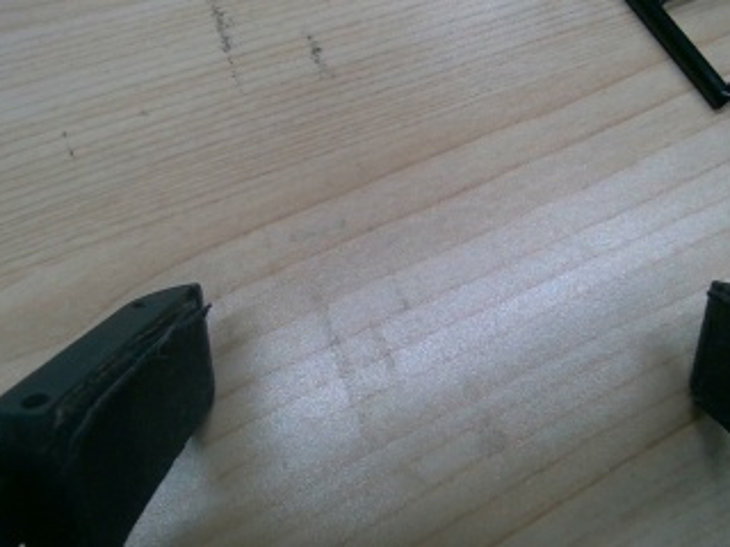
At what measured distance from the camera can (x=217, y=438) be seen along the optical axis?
0.328 feet

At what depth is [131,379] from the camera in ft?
0.214

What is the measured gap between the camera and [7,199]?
4.77 inches

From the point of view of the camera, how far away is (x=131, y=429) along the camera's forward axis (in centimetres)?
6.6

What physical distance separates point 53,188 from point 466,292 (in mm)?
99

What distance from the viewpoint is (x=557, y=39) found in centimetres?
12.6

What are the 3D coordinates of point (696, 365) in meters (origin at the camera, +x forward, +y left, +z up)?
(0.086, -0.061, -0.017)

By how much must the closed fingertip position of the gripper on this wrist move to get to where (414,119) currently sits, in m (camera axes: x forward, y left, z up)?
(0.009, 0.005, 0.045)

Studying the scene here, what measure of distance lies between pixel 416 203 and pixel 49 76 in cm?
10.1

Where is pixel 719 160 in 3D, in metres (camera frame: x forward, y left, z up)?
(0.111, -0.084, 0.027)

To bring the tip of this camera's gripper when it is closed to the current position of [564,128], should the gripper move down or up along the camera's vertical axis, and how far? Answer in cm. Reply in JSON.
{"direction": "up", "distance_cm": 4.3}

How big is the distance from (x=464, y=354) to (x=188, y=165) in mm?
78

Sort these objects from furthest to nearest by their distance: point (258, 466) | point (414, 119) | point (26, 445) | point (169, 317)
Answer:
1. point (414, 119)
2. point (258, 466)
3. point (169, 317)
4. point (26, 445)

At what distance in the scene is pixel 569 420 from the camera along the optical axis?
0.096 m

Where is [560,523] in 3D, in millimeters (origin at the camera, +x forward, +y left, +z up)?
(90, -37, -47)

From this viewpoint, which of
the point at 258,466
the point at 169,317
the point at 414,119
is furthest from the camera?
the point at 414,119

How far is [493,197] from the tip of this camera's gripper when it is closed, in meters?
0.028

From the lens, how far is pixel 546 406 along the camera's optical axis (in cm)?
9.7

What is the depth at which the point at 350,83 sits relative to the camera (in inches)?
4.97

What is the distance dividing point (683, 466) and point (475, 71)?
10.1 cm

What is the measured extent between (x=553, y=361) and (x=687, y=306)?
32mm

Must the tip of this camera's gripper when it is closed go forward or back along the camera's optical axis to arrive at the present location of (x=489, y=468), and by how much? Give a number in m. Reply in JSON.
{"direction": "back", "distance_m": 0.019}

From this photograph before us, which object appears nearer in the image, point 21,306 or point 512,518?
point 512,518

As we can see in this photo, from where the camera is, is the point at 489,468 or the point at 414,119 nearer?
the point at 489,468

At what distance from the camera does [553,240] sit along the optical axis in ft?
0.355

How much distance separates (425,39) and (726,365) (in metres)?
0.103
